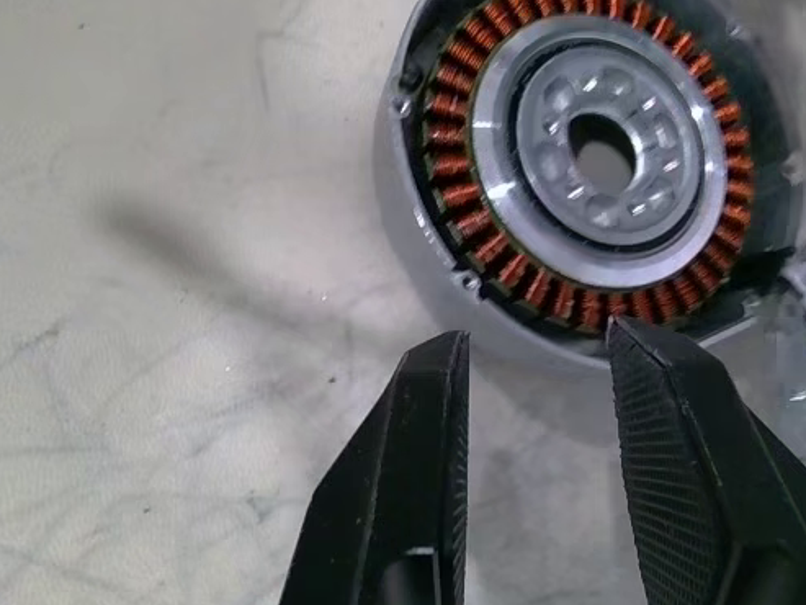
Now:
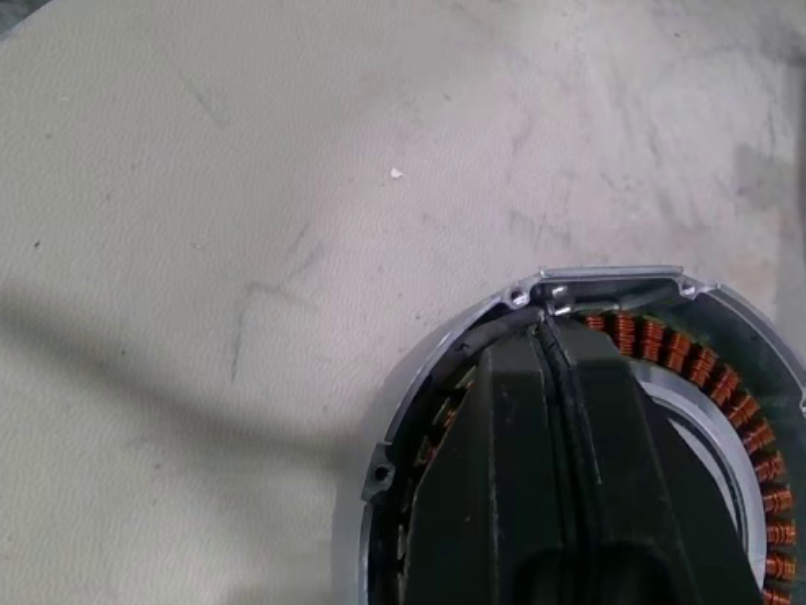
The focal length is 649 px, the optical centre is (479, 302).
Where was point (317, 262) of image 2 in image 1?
[305, 11]
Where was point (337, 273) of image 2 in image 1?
[324, 18]
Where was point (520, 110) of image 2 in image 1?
out of view
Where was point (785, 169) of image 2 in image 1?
out of view
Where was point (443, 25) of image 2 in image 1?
out of view
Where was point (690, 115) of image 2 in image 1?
out of view
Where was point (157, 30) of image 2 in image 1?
out of view
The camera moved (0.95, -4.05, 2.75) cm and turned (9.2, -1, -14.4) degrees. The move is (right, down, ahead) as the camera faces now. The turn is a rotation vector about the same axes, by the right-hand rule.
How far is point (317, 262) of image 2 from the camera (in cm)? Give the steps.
Match in image 1: (305, 11)
Lens distortion: small
Without the rotation = (305, 11) rotated by (-9.2, 1, 14.4) degrees = (387, 99)
Shift in y = 99 - 262 = -163 px
Pixels from centre = 99 - 302 = -203 px
Depth = (focal length · move down - pixels from centre · move ahead) / shift = (649 · (-4.05) - (-203) · 2.75) / (-163) = (-2628.45 - (-558.25)) / (-163) = -2070.2 / (-163) = 12.7 cm
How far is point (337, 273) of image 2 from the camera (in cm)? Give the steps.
Match in image 1: (324, 18)
Lens distortion: small
Without the rotation = (324, 18) rotated by (-9.2, 1, 14.4) degrees = (403, 109)
Shift in y = 109 - 273 = -164 px
Pixels from centre = 109 - 302 = -193 px
Depth = (focal length · move down - pixels from centre · move ahead) / shift = (649 · (-4.05) - (-193) · 2.75) / (-164) = (-2628.45 - (-530.75)) / (-164) = -2097.7 / (-164) = 12.8 cm
